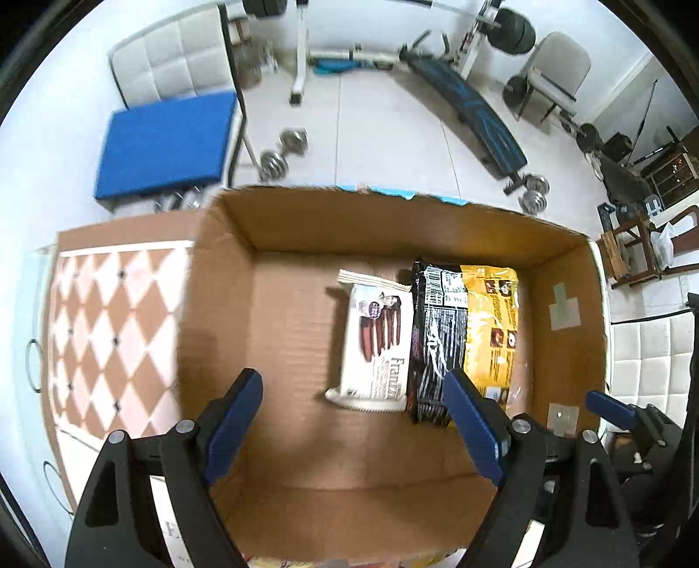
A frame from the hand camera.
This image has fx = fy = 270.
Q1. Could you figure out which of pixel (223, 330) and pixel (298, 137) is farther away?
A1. Pixel (298, 137)

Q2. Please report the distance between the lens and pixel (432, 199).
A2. 17.2 cm

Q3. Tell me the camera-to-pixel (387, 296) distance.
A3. 23.5 cm

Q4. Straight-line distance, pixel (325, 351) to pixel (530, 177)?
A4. 155.8 cm

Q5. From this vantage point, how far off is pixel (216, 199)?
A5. 16.4 cm

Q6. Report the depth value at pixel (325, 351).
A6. 25.1 cm

